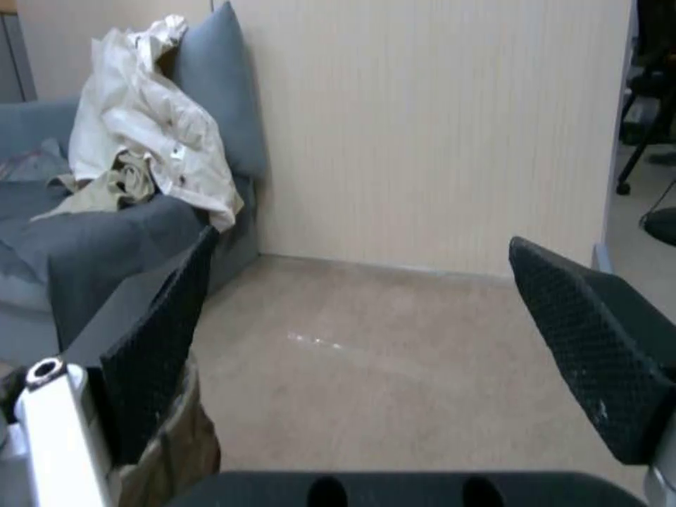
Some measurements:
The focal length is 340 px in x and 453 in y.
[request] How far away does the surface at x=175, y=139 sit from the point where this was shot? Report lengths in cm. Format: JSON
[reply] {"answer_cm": 107}
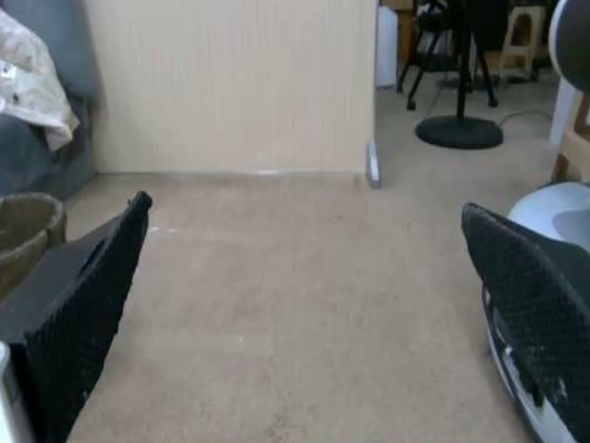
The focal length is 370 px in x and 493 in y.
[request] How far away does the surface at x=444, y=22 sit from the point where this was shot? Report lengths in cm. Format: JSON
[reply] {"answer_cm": 232}
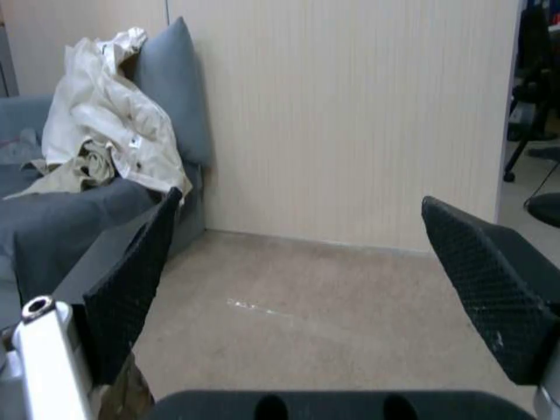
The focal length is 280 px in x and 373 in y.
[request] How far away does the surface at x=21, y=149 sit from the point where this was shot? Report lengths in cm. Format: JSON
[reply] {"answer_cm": 145}
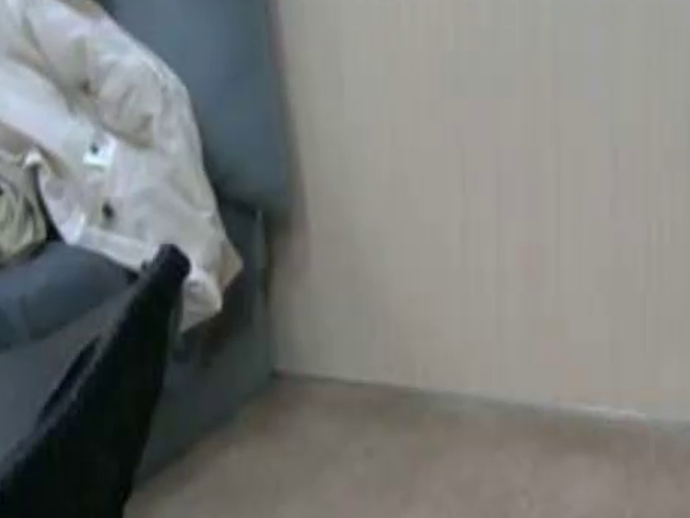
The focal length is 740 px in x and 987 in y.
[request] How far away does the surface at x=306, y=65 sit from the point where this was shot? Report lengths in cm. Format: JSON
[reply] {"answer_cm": 126}
